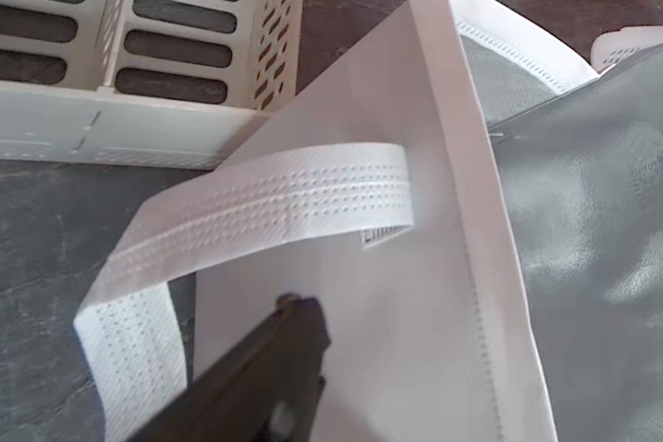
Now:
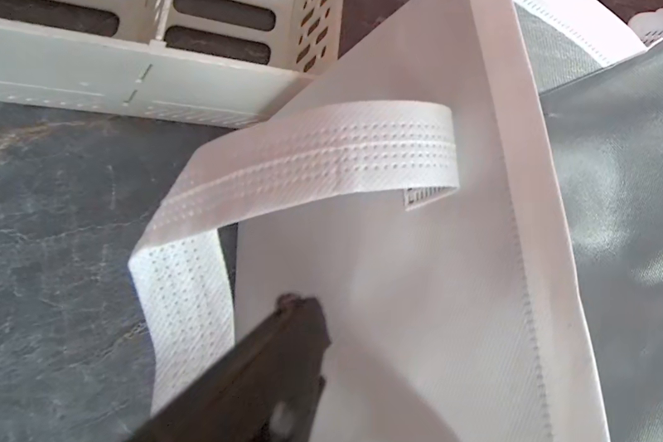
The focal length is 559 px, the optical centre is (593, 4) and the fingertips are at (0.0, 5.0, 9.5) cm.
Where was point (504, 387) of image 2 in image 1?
[461, 422]
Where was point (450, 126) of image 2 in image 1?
[403, 165]
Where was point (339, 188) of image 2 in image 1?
[289, 235]
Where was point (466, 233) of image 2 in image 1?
[421, 269]
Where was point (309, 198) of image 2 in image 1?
[259, 247]
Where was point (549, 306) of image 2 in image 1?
[503, 338]
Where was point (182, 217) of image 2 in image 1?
[129, 272]
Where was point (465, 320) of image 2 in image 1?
[422, 356]
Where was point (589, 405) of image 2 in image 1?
[543, 433]
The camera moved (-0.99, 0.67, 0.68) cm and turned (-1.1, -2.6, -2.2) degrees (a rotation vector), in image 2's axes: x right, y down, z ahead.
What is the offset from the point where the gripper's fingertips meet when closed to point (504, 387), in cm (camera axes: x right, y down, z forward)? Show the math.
Match in image 1: (461, 422)
Lens distortion: small
Without the rotation = (461, 422) rotated by (1.1, 2.6, 2.2) degrees = (474, 397)
Disparity in x = 474 - 504 = -30 px
Pixels from centre = 474 - 593 = -119 px
Depth = (focal length × move right - pixels from centre × move ahead) / disparity = (559 × (-0.99) - (-119) × 0.68) / (-30) = (-553.41 - (-80.92)) / (-30) = -472.49 / (-30) = 15.7 cm
Right of the camera ≈ -2.5 cm
Down from the camera ≈ 10.1 cm
From the fingertips = (right, down, depth) - fingertips = (-2.5, 10.1, 15.7) - (0.0, 5.0, 9.5) = (-2.5, 5.1, 6.2) cm
Between the fingers? no
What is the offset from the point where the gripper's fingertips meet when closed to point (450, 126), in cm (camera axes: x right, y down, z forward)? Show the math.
Match in image 1: (403, 165)
Lens distortion: small
Without the rotation = (403, 165) rotated by (1.1, 2.6, 2.2) degrees = (426, 144)
Disparity in x = 426 - 450 = -24 px
Pixels from centre = 426 - 593 = -167 px
Depth = (focal length × move right - pixels from centre × move ahead) / disparity = (559 × (-0.99) - (-167) × 0.68) / (-24) = (-553.41 - (-113.56)) / (-24) = -439.85 / (-24) = 18.3 cm
Right of the camera ≈ -4.7 cm
Down from the camera ≈ 3.7 cm
From the fingertips = (right, down, depth) - fingertips = (-4.7, 3.7, 18.3) - (0.0, 5.0, 9.5) = (-4.7, -1.3, 8.8) cm
Between the fingers? no
